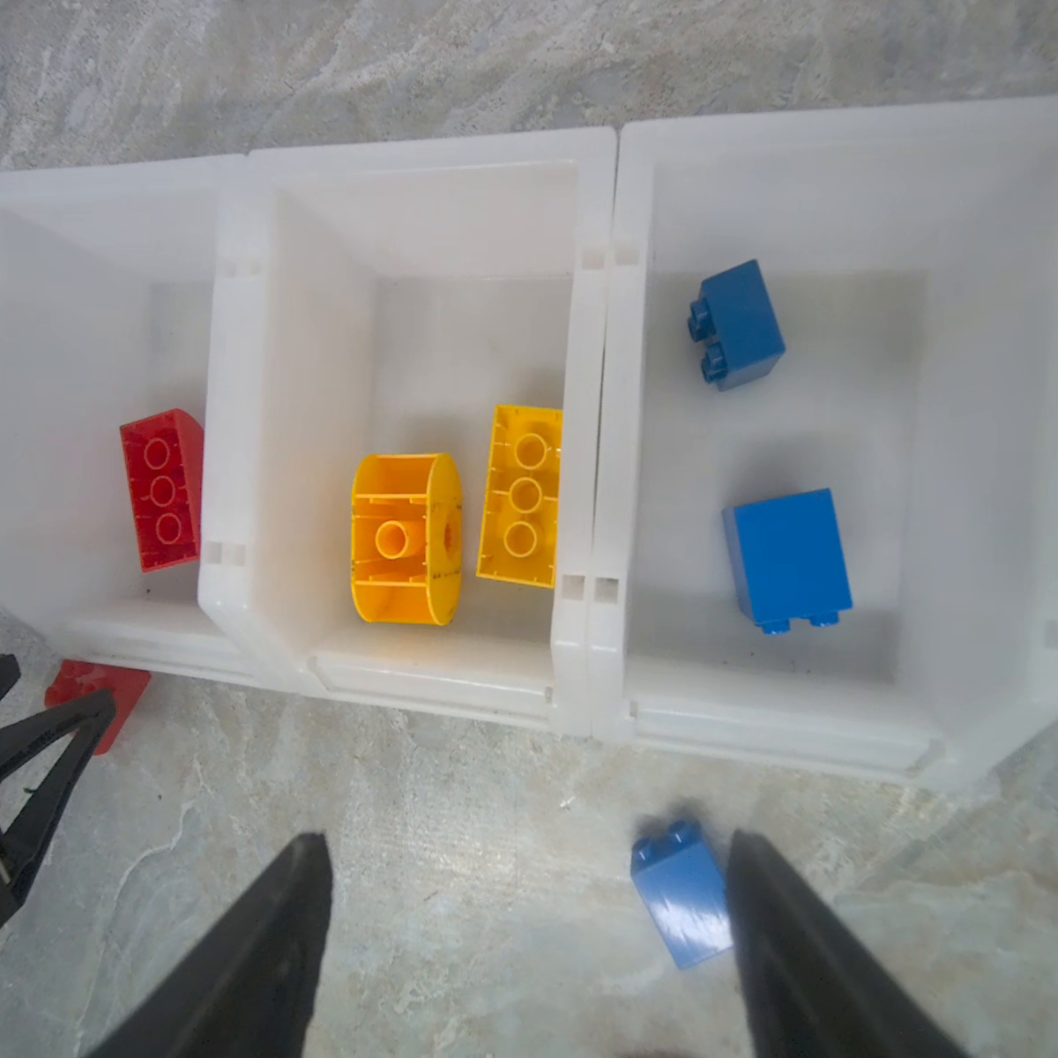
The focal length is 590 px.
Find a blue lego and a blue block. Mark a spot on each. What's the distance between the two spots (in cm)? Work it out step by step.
Blue lego: at (674, 875), depth: about 22.7 cm
Blue block: at (780, 534), depth: about 19.9 cm
Offset across the image: about 12.6 cm
Depth offset = 22.7 - 19.9 = 2.8 cm
Straight-line distance = sqrt(offset across the image^2 + depth offset^2) = sqrt(12.6^2 + 2.8^2) = 12.9 cm
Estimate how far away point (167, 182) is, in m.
0.201
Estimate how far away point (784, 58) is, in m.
0.231
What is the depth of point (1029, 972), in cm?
21.5
